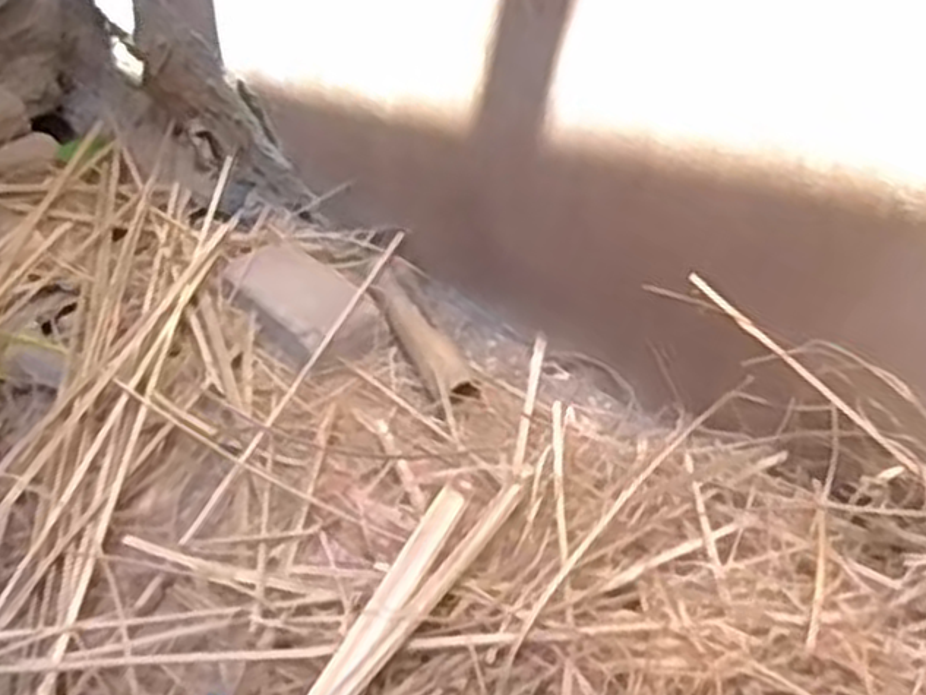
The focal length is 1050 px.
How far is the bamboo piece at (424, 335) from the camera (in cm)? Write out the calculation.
Opposite edges: (381, 271), (465, 397)
Physical size ≈ 18.4 cm
Size in the image = sqrt((465 - 381)^2 + (397 - 271)^2) = 151 px
Distance = focal length * physical size / size in the image = 1050 * 18.4 / 151 = 127.9 cm
